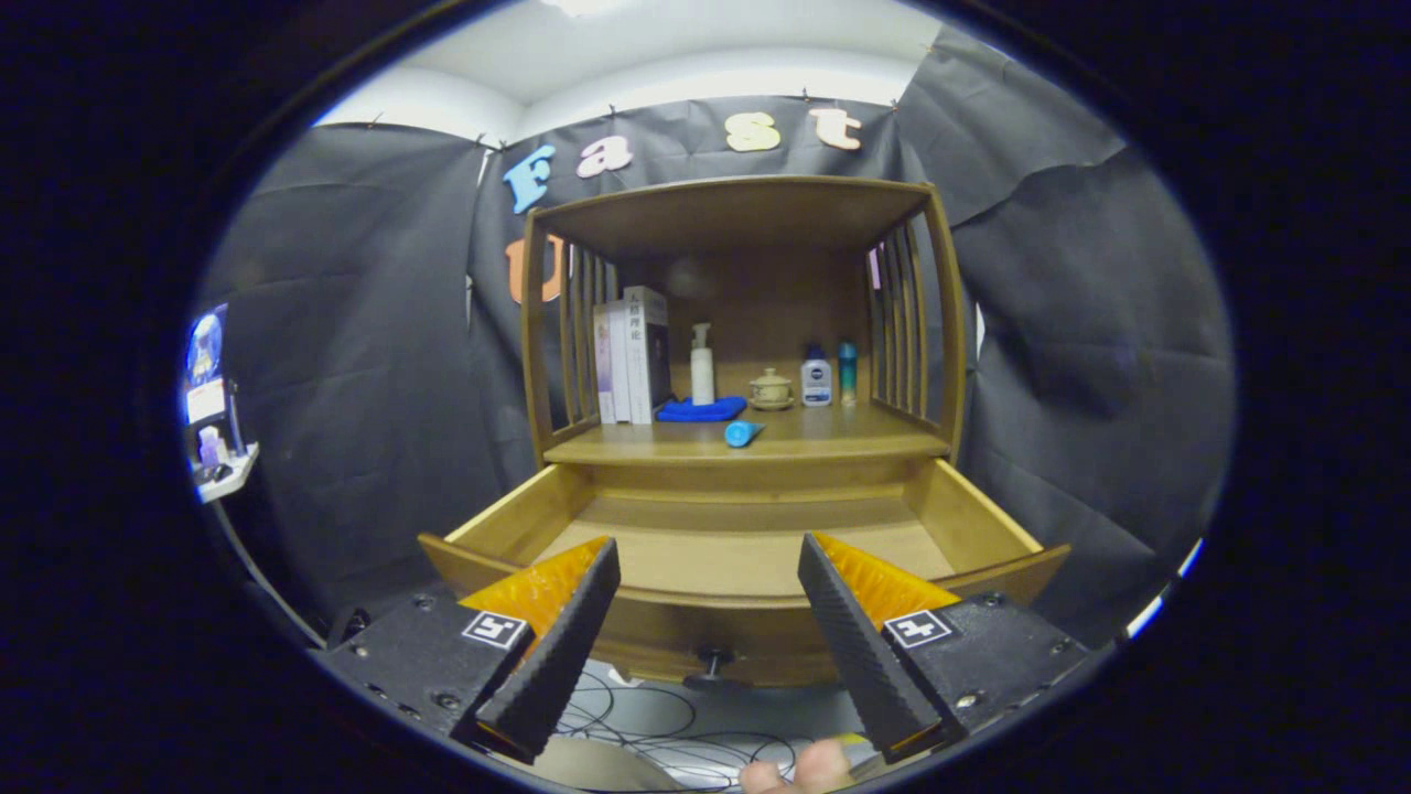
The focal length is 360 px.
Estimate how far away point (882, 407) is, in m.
0.639
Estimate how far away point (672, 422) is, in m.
0.620
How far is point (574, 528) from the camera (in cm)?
44.3
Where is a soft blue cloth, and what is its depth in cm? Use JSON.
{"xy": [678, 411], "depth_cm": 64.3}
